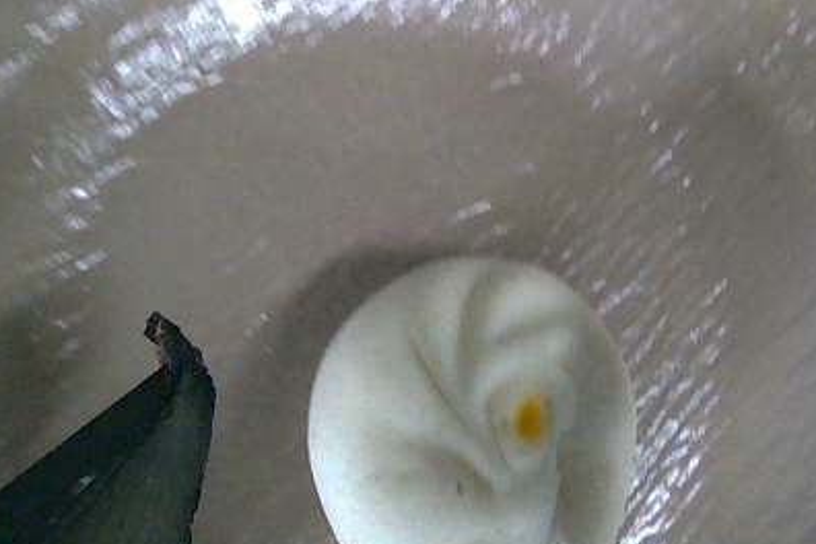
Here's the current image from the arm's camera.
| the plate located at x=229, y=42 up/down from approach axis (gripper frame) | 2.1cm up |
| the plate located at x=229, y=42 lateral position vs fingertips | 5.3cm to the left |
| forward gap from the jaw tips along the gripper's axis to the plate located at x=229, y=42 | 6.8cm |
